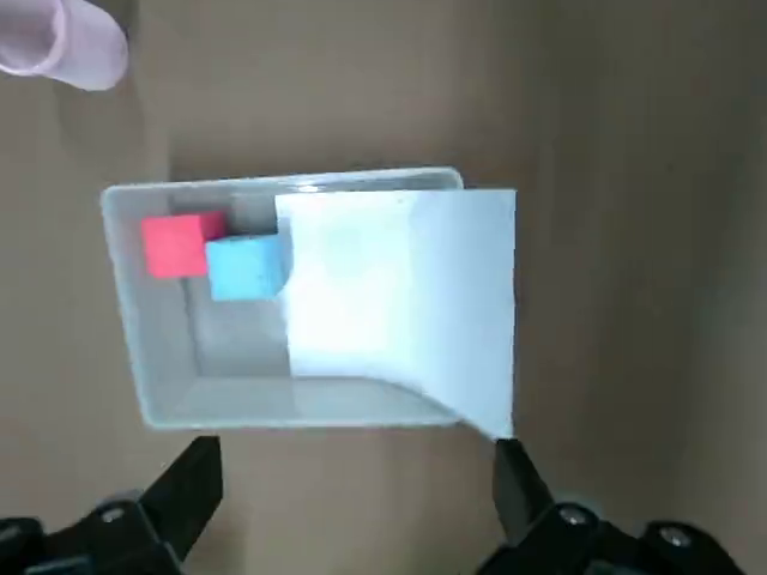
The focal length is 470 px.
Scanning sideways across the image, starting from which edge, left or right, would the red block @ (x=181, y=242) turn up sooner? Left.
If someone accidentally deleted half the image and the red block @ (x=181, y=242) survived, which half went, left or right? Right.
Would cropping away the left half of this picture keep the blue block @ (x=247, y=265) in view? No.
